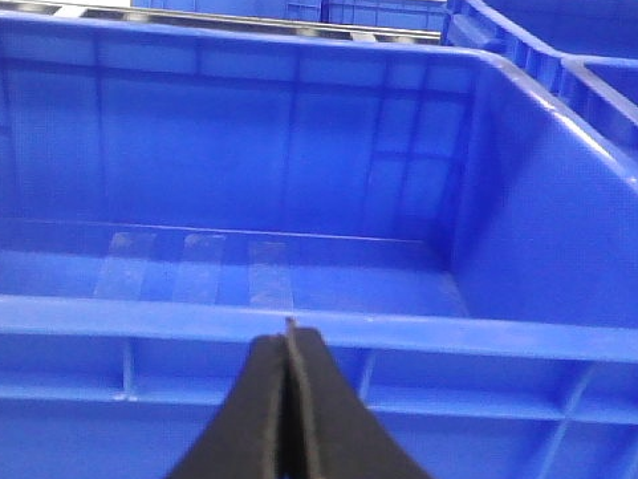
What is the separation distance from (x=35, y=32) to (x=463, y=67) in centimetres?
29.5

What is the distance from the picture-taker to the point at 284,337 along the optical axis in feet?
0.363

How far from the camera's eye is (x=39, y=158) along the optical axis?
469 mm

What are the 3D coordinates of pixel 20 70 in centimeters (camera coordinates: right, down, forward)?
(-20.5, -11.6, 43.4)

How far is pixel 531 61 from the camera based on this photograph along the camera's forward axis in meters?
0.516

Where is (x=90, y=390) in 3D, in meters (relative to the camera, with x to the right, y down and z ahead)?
(-0.065, 0.043, 0.187)

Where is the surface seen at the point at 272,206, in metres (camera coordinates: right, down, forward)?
(-0.036, -0.026, 0.510)

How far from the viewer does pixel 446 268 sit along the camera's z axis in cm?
51.1

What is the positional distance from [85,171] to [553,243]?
12.82 inches

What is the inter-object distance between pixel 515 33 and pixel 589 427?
414 mm

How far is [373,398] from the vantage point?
0.649ft

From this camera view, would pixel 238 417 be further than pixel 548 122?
No

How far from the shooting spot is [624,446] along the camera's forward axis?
22.1cm

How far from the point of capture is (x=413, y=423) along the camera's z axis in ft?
0.680

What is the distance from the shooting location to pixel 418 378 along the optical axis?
198 mm

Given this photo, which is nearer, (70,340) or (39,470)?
(70,340)

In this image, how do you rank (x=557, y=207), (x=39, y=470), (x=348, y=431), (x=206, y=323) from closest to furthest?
(x=348, y=431) < (x=206, y=323) < (x=39, y=470) < (x=557, y=207)

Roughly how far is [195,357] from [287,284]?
0.946 feet

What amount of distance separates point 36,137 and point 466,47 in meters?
0.418

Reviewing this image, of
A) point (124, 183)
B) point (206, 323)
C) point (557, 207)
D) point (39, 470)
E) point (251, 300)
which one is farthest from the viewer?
point (124, 183)

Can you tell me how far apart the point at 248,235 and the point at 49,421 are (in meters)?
0.330

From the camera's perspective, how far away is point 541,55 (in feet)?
1.638

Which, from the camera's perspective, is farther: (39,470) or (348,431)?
(39,470)
